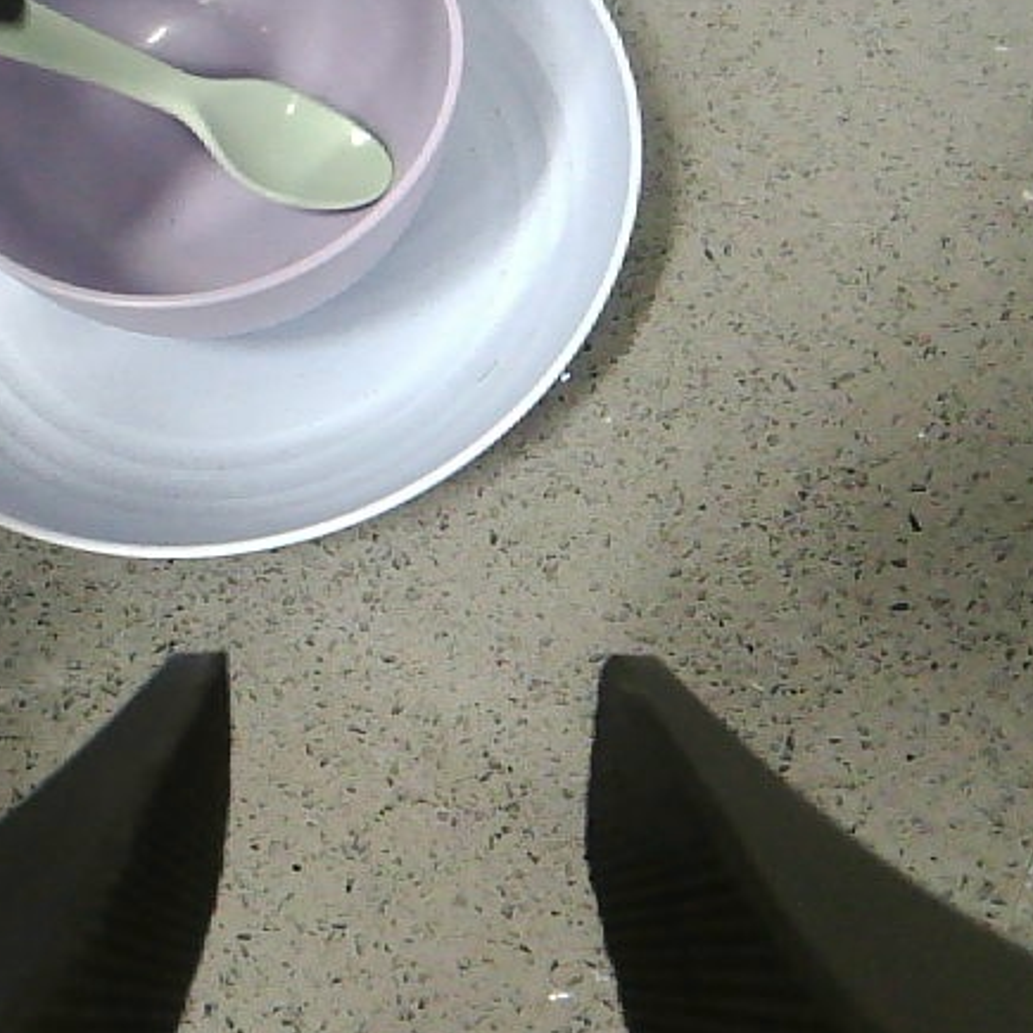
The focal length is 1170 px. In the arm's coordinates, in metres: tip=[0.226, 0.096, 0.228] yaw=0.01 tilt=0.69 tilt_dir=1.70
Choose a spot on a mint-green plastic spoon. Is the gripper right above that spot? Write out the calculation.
Mint-green plastic spoon: pixel (293, 150)
Going straight down, the gripper lands at: (469, 789)
Gap right in the image ≈ -0.048 m
Gap up in the image ≈ 0.170 m
Image right, in the arm's axes = (cos(yaw), sin(yaw)) = (cos(0.01), sin(0.01)) = (1.000, 0.010)
Image up, in the arm's axes = (-sin(yaw), cos(yaw)) = (-0.010, 1.000)
Move = gap right × image right + gap up × image up = -0.048 × (1.000, 0.010) + 0.170 × (-0.010, 1.000) = (-0.050, 0.170) m
Goal = tip + move = (0.226, 0.096) + (-0.050, 0.170) = (0.176, 0.266) m
Length of the move = √((-0.050)² + 0.170²) = 0.177 m
Lined up (within 0.02 m)? 0.177 ≥ 0.02, so no
